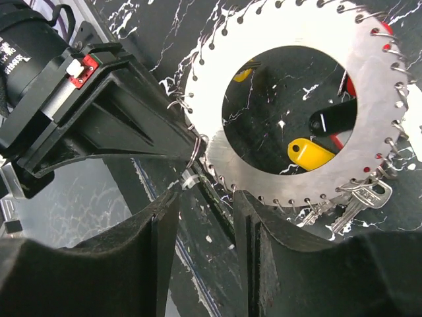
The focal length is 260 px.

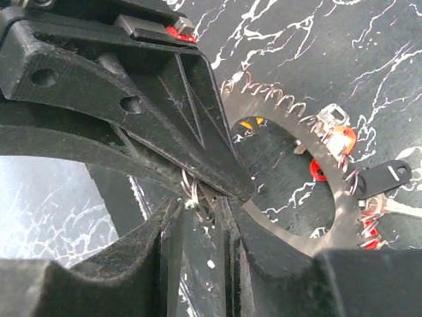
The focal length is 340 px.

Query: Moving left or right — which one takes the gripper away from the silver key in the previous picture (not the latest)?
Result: Left
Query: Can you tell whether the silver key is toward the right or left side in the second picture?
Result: Right
